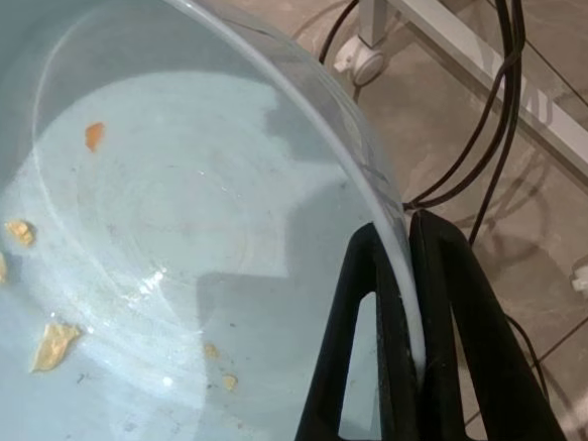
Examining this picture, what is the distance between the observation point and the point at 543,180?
2.162 feet

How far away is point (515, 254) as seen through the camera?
2.108ft

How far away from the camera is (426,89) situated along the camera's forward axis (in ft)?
2.290

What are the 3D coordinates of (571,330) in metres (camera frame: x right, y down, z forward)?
(0.276, 0.109, 0.616)

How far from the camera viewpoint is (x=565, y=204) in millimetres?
650

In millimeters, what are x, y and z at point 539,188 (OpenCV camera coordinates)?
(255, -33, 657)

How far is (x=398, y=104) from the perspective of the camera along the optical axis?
2.287 ft

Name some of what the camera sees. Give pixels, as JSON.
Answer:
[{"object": "light-blue dish", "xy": [8, 249]}]

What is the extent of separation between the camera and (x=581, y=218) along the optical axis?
645 millimetres

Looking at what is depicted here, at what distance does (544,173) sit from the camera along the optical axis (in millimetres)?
661

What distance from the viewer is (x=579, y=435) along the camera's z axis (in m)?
0.594
